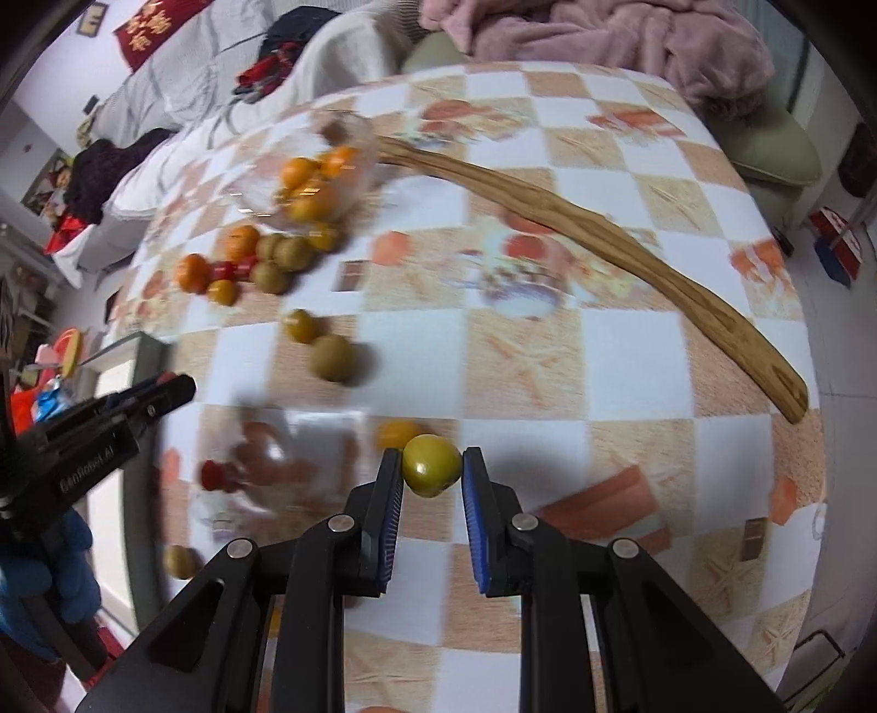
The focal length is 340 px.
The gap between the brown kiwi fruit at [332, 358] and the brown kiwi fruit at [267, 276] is 7 cm.
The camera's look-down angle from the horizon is 66 degrees.
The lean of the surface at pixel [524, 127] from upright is 90 degrees.
